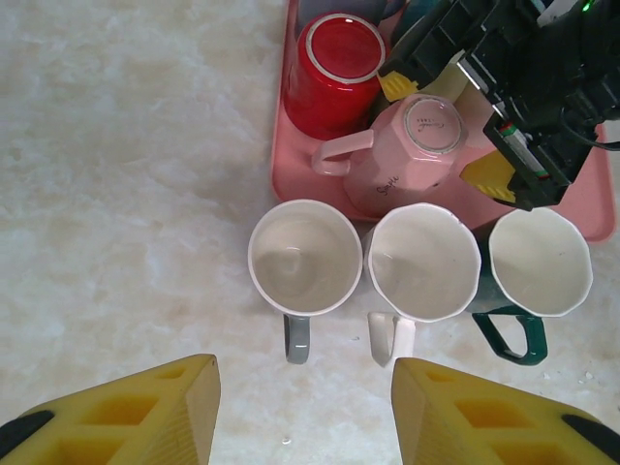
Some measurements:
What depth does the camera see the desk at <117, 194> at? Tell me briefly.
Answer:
About 0.356 m.
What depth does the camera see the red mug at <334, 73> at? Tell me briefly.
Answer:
About 0.315 m.
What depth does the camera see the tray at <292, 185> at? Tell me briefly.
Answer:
About 0.379 m.
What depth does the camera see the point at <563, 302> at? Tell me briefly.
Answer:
About 0.279 m.
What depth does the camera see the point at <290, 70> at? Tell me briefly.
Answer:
About 0.357 m.
